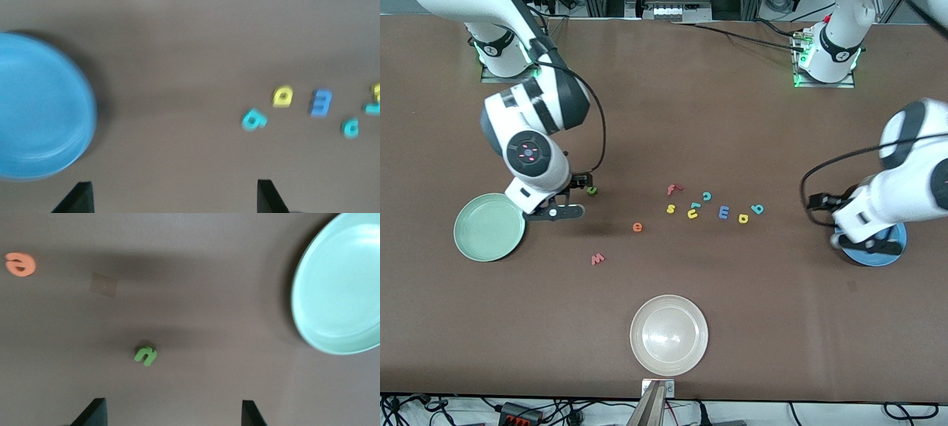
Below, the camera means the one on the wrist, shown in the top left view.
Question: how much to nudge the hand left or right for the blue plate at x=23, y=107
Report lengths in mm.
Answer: 216 millimeters left

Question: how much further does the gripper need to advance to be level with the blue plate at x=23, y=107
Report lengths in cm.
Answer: 20.0 centimeters

